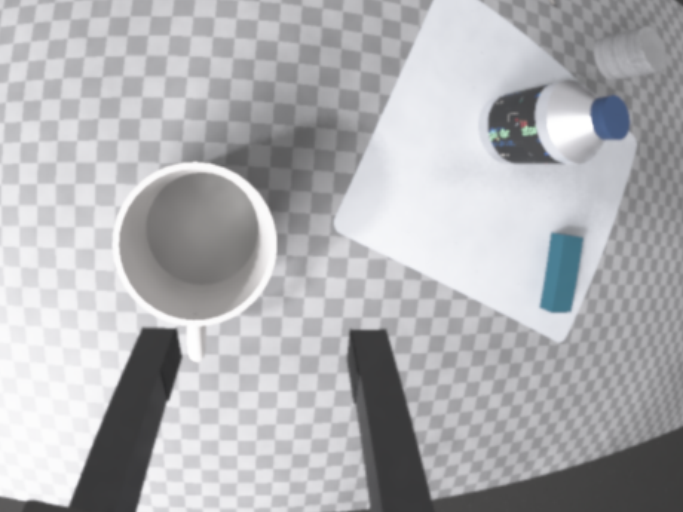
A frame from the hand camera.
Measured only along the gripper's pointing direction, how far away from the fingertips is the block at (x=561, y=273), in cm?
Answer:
19.2 cm.
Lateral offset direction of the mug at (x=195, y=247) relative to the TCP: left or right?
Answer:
Left.
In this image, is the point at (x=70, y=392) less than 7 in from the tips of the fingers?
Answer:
No.
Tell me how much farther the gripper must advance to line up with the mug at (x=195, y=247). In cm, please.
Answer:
16.8 cm.
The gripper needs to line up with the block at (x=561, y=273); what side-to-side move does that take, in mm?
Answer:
269 mm right.
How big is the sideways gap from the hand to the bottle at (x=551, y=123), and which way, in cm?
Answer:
18.9 cm right.
